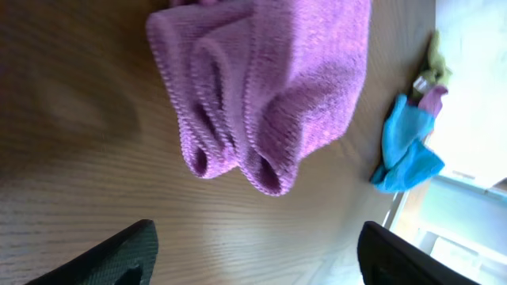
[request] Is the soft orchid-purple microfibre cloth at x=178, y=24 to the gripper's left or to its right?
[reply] left
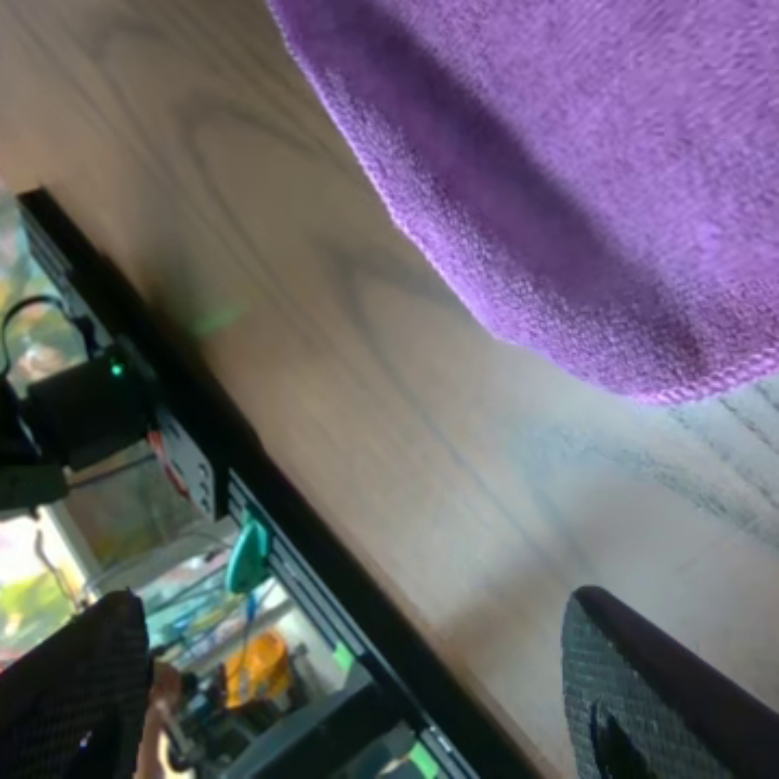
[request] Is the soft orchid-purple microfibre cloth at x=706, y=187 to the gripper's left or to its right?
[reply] right
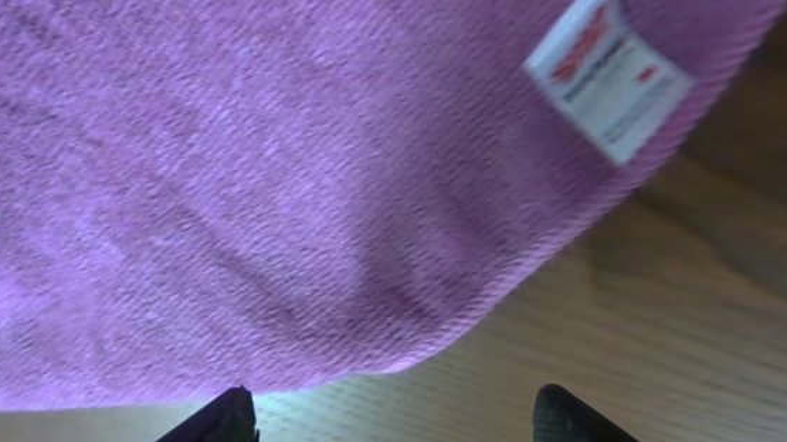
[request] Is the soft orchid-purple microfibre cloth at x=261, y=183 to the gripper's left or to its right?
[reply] left
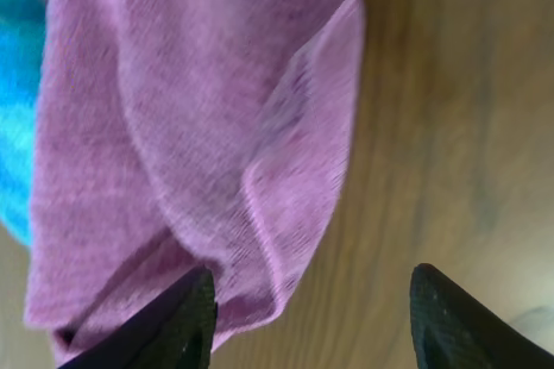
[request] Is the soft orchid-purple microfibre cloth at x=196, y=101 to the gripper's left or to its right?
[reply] left
